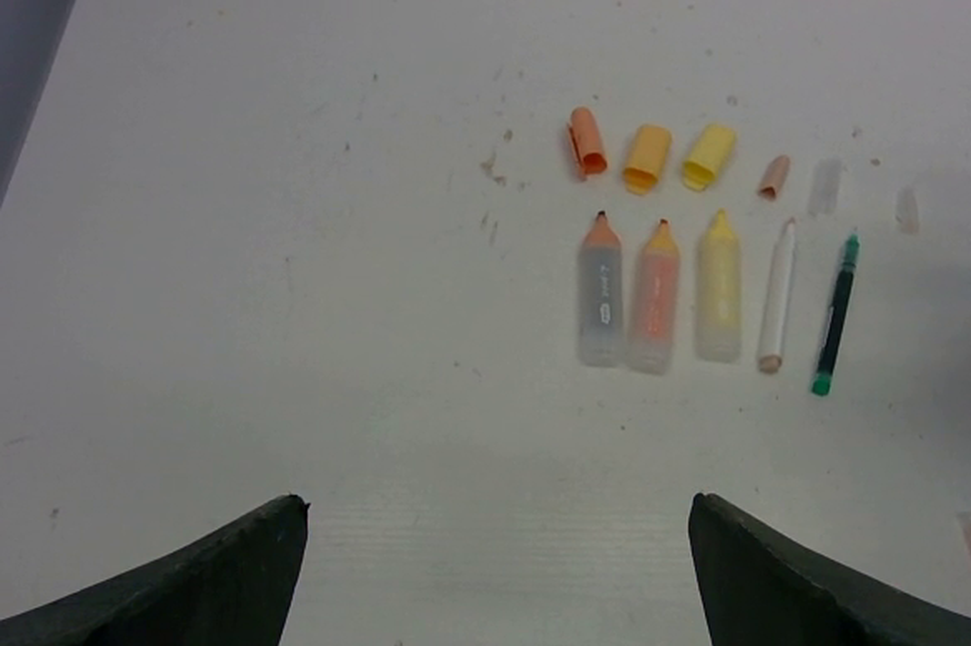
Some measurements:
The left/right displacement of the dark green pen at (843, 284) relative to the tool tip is 7.8 in to the right.
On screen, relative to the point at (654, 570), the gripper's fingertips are higher.
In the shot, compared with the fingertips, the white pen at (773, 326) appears higher.
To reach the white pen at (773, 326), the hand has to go right.
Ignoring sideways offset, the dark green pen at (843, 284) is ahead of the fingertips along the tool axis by 9.4 in.
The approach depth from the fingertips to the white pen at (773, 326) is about 8.2 in.
